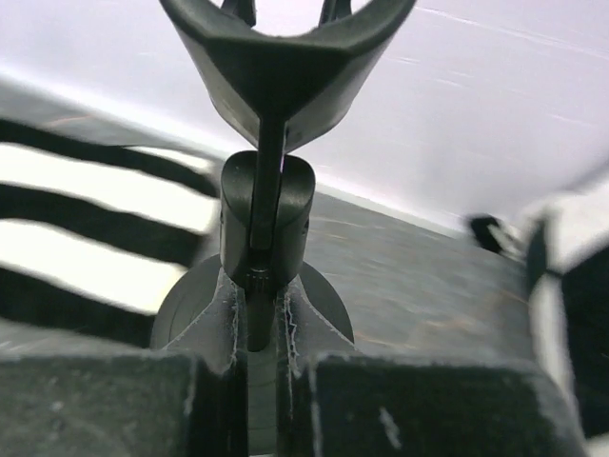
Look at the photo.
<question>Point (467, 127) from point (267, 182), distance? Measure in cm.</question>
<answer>About 43.9cm.</answer>
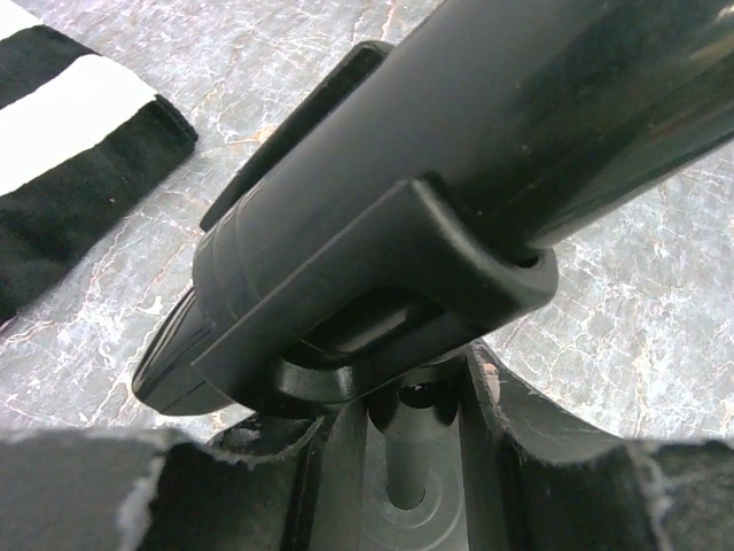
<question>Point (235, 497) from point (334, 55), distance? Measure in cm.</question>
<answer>About 38.5cm.</answer>
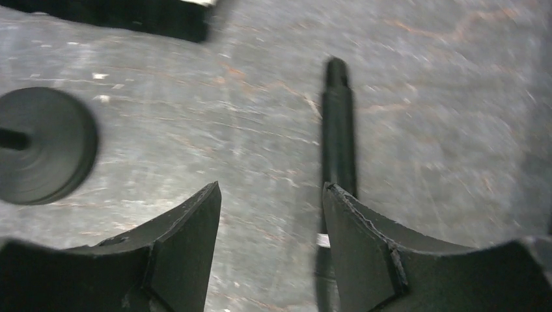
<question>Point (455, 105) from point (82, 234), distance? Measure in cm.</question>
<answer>About 38.2cm.</answer>
